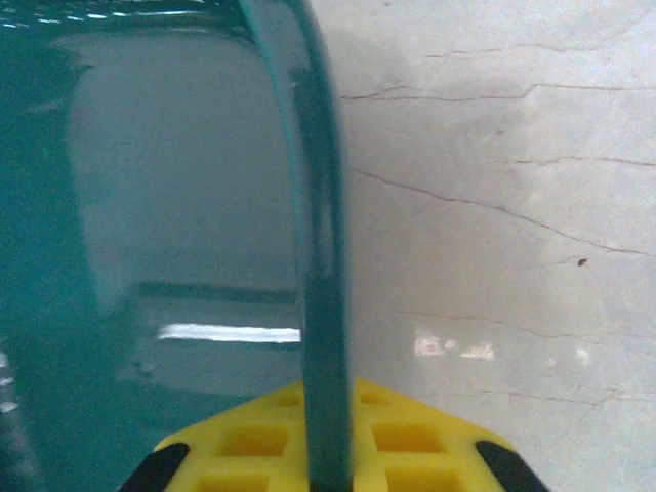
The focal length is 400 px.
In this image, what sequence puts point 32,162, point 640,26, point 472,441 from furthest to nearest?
point 32,162 > point 640,26 > point 472,441

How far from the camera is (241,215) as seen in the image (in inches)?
4.53

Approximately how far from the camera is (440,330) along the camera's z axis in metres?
0.115

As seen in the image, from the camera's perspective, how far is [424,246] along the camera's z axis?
110 mm

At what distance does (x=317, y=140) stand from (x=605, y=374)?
0.336ft

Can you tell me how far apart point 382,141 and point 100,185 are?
8.7 cm

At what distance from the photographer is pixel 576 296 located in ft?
0.333

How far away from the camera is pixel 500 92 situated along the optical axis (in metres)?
0.094

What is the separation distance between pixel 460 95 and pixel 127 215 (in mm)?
102

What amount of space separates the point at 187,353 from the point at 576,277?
117mm

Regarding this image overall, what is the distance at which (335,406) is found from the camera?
56 millimetres

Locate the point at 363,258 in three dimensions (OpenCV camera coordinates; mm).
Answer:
(12, 3, 116)

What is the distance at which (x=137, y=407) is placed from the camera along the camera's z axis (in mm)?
147

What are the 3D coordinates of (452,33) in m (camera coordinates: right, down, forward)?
(0.030, -0.050, 0.094)

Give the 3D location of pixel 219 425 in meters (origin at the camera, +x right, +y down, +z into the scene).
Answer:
(-0.018, 0.031, 0.069)

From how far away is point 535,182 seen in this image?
9.7 cm

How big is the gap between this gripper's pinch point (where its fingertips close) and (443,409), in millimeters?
47

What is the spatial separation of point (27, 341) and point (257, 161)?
0.121m

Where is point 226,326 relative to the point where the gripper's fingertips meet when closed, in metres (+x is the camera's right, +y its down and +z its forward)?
(-0.032, -0.010, 0.034)

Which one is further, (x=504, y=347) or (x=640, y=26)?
(x=504, y=347)

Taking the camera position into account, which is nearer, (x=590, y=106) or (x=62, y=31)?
(x=590, y=106)

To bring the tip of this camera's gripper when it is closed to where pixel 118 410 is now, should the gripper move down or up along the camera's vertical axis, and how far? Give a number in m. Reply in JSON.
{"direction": "down", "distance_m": 0.027}

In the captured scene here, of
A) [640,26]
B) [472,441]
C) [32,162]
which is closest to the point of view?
[472,441]

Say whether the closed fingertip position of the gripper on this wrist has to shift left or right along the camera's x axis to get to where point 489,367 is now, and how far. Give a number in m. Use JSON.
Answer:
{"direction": "right", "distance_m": 0.045}

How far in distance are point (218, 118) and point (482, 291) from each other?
0.280 ft

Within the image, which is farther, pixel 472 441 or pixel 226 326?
pixel 226 326

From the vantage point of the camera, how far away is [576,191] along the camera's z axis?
95 mm
